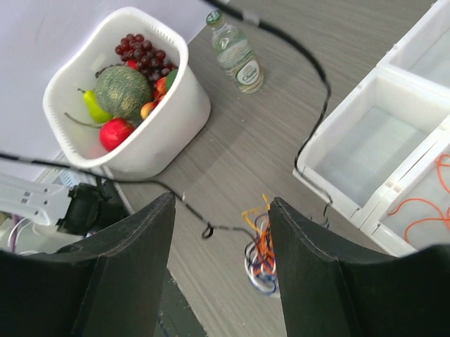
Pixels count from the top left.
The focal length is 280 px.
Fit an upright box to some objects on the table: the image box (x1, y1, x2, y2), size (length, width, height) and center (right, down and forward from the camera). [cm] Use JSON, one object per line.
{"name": "clear glass bottle", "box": [206, 10, 264, 93], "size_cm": [5.9, 3.9, 16.6], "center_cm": [2.3, -19.0, 47.9]}

